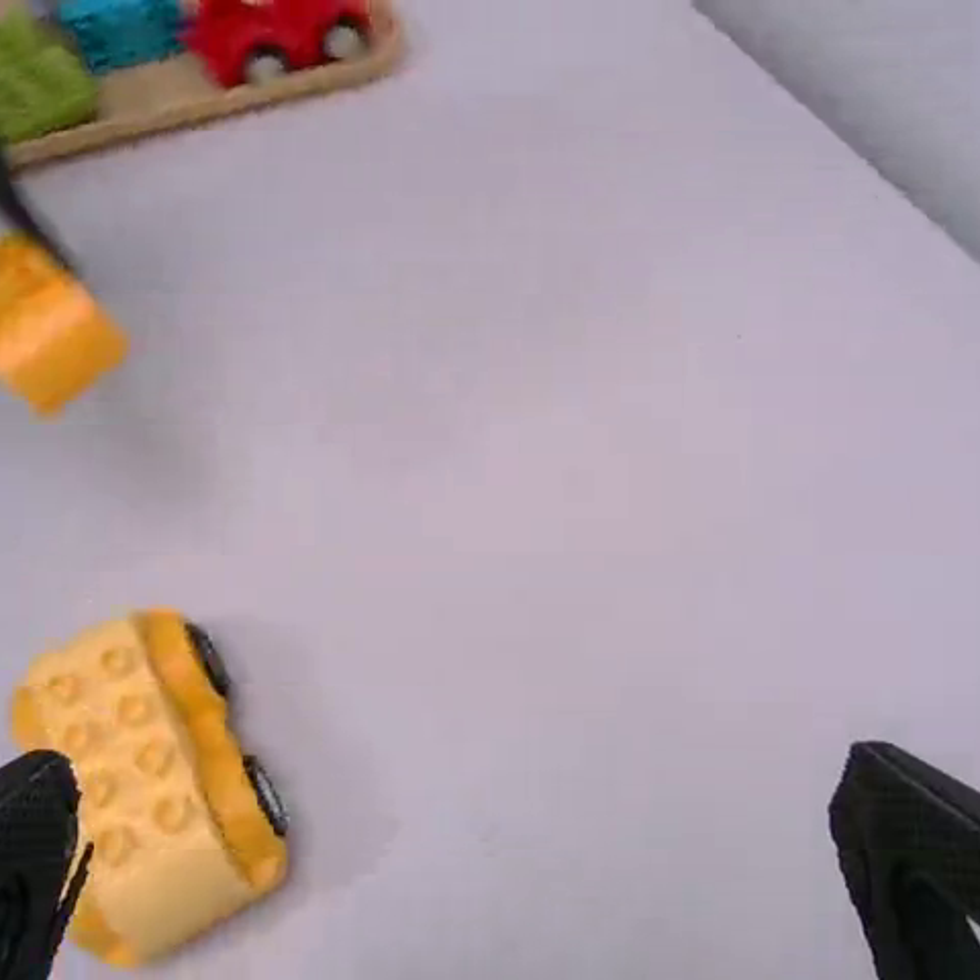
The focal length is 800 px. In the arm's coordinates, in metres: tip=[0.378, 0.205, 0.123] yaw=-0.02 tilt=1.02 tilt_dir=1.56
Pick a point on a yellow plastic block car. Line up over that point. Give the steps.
Yellow plastic block car: at (182, 815)
Spot straight below the gripper: (473, 918)
Error right in the picture ≈ -0.075 m
Error up in the picture ≈ 0.021 m
Picture right, in the arm's axes = (cos(yaw), sin(yaw)) = (cos(-0.02), sin(-0.02)) = (1.000, -0.020)
Picture up, in the arm's axes = (-sin(yaw), cos(yaw)) = (0.020, 1.000)
Move = error right × picture right + error up × picture up = -0.075 × (1.000, -0.020) + 0.021 × (0.020, 1.000) = (-0.075, 0.023) m
Target = tip + move = (0.378, 0.205) + (-0.075, 0.023) = (0.303, 0.228) m
Length of the move = √((-0.075)² + 0.023²) = 0.078 m
Lined up already (within 0.02 m)? 0.078 ≥ 0.02, so no
